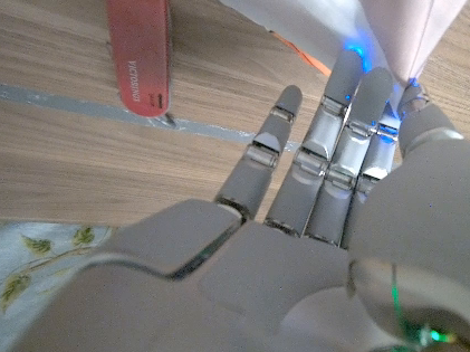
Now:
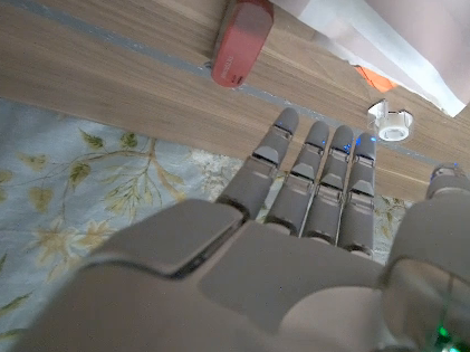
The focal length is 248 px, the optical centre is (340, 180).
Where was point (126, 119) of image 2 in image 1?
[73, 208]
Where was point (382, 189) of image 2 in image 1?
hidden
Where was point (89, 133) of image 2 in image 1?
[35, 237]
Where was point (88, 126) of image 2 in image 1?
[34, 229]
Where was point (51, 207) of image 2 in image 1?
out of view
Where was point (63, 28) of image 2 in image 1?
out of view
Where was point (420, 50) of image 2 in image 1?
out of view
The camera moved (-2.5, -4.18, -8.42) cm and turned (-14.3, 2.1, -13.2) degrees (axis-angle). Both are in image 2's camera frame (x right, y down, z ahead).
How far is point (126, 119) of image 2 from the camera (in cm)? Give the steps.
Same point in image 1: (73, 208)
Lens distortion: small
Corrected for the turn = (73, 208) rotated by (14.3, -2.1, 13.2) degrees = (51, 78)
Parallax in x = 51 - 126 = -75 px
Pixels from centre = 51 - 340 = -289 px
Depth = (focal length * move right - pixels from centre * move ahead) / parallax = (248 * (-2.5) - (-289) * (-8.42)) / (-75) = (-620 - 2433.38) / (-75) = -3053.38 / (-75) = 40.7 cm
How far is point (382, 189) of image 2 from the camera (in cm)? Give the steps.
Same point in image 1: hidden, so can't triangulate
Depth by eye: about 71.1 cm
